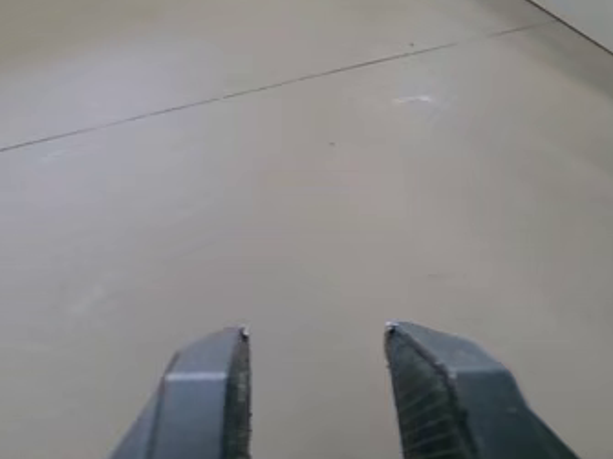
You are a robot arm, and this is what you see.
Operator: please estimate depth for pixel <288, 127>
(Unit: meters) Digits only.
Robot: 0.260
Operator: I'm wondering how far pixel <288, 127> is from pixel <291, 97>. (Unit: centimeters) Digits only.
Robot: 2.3
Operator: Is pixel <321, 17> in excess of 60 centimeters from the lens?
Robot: nope
